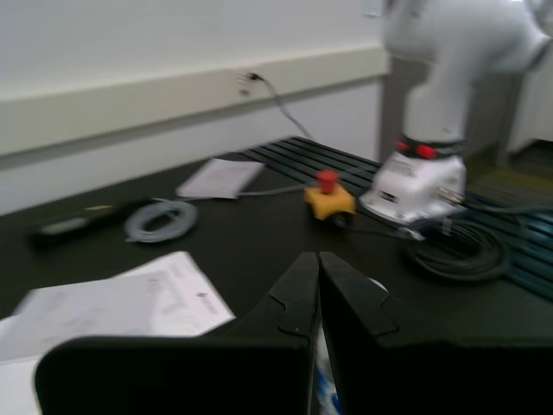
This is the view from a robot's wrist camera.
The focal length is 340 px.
How far back from the lens is the spot at (65, 216)? Measure in m. Round it. Digits only.
0.70
The spot at (480, 246) and the spot at (340, 67): distance? Measure in m. Round it. Digits only.
1.11
what is distance of the spot at (195, 181) to the camera
Measure in m. Round it. Digits only.
0.89
Tell me whether the spot at (480, 246) is closer to the camera than the spot at (114, 109).
yes
